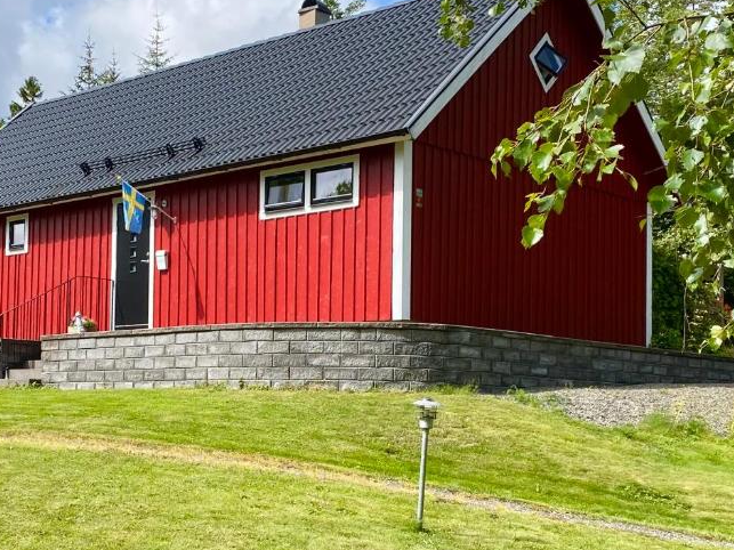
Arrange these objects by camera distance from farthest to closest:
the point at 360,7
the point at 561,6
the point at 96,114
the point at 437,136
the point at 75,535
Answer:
the point at 360,7
the point at 96,114
the point at 561,6
the point at 437,136
the point at 75,535

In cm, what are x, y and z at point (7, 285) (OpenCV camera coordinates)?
(-688, 21, 2101)

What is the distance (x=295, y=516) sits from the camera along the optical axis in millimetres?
8052

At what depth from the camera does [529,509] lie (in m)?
9.48

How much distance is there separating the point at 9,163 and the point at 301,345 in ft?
36.2

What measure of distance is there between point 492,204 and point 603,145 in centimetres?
1378

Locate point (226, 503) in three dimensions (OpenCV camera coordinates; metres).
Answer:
(-1.04, 1.70, 8.28)

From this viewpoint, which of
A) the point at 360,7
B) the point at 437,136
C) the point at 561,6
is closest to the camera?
the point at 437,136

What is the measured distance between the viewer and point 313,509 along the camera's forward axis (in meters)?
8.34

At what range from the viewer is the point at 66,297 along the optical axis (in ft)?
65.2

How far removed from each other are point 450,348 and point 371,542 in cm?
718

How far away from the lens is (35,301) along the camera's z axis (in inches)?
804

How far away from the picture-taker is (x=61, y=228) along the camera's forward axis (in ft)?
65.9

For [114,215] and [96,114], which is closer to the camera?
[114,215]

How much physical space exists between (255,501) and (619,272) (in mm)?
12937

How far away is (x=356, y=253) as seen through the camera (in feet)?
51.6

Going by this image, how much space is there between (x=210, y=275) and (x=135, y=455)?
7.54m

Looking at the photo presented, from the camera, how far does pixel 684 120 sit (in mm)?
3464

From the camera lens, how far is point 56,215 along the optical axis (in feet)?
66.3

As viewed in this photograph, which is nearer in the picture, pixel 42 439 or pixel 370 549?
pixel 370 549

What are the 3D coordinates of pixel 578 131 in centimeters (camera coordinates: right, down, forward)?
(64, -43, 333)

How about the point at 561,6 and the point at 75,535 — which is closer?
the point at 75,535

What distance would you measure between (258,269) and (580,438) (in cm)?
623
